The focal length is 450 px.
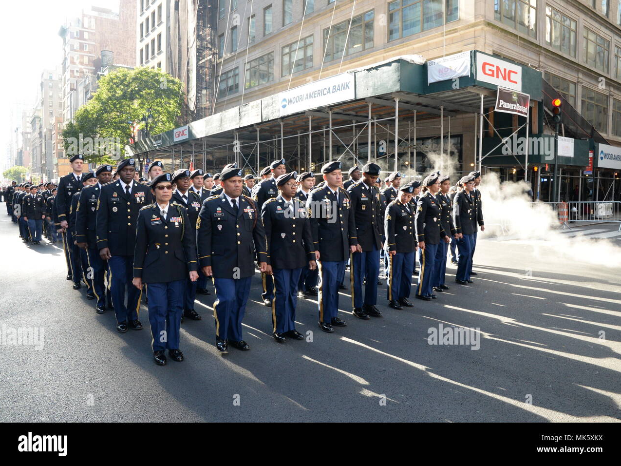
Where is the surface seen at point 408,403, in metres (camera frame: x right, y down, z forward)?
(0.85, 1.48, 3.92)

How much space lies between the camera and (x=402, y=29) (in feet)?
78.5

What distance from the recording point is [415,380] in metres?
4.41

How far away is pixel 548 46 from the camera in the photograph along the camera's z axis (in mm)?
25474

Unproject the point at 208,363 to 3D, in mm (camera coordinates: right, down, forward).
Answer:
(-1103, 1411, 4875)

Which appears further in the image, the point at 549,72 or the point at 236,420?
the point at 549,72

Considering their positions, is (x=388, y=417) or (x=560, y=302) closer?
(x=388, y=417)

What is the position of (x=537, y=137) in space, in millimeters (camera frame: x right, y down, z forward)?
(9433, -3969, 18739)

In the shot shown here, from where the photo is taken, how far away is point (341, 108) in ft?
60.5

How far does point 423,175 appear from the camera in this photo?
2127cm

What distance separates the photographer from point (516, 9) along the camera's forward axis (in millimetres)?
22676

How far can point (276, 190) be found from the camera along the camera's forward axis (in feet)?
28.8

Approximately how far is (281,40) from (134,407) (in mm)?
32820

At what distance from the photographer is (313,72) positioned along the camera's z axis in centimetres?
2961

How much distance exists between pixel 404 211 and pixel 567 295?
3322 millimetres

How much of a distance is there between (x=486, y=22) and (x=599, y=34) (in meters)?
16.6

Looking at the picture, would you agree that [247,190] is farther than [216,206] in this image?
Yes

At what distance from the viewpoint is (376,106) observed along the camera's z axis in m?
18.2

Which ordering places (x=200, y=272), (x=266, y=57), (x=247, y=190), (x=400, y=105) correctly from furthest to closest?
1. (x=266, y=57)
2. (x=400, y=105)
3. (x=247, y=190)
4. (x=200, y=272)

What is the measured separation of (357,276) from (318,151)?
77.1 feet

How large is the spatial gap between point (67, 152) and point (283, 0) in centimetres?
2115

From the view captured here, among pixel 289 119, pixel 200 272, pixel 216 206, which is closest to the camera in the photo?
pixel 216 206

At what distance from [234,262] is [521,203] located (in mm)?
15206
